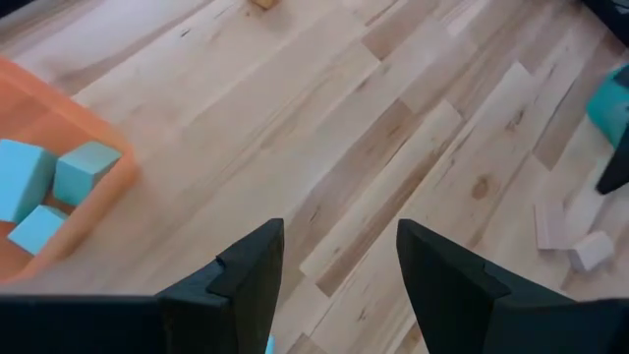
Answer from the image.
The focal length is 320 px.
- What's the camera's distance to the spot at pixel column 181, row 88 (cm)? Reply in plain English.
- 32.4cm or so.
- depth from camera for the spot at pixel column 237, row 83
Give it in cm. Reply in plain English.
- Somewhere near 34.1cm.
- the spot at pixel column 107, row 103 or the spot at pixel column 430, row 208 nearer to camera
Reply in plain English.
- The spot at pixel column 107, row 103 is closer.
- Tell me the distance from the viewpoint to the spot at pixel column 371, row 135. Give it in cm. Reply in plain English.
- The depth is 37.0cm.
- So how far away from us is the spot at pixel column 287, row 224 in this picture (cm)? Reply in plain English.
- Somewhere near 32.4cm.
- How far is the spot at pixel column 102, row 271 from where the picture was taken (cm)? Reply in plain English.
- I'd estimate 27.4cm.
